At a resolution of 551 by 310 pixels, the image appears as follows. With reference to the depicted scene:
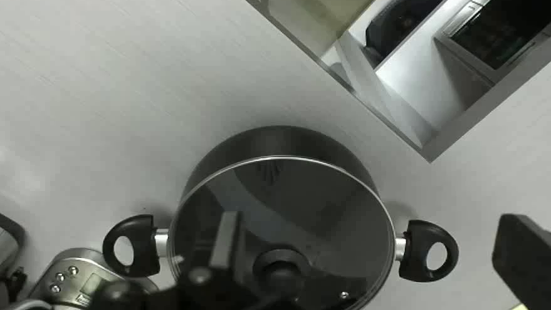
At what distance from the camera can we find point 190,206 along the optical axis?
0.484m

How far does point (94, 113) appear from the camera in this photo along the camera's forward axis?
0.541 metres

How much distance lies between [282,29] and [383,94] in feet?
1.279

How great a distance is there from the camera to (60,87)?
527 mm

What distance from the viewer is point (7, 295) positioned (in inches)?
25.59

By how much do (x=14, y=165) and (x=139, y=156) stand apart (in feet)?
0.515

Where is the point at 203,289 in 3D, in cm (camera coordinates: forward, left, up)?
(10.9, 1.7, -3.2)

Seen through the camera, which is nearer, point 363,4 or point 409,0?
point 409,0

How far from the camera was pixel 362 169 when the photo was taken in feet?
1.608

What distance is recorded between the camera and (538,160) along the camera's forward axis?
0.568m

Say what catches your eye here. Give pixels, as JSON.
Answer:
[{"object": "glass lid", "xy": [296, 217]}]

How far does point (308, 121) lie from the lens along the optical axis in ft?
1.770

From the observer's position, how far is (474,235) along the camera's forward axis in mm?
619

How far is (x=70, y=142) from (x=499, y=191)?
54.0cm

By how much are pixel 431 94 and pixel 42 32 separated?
748mm

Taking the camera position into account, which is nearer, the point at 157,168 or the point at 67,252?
the point at 157,168

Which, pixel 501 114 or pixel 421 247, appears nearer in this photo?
pixel 421 247

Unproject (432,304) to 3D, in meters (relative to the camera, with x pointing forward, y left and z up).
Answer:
(0.682, -0.238, -0.227)
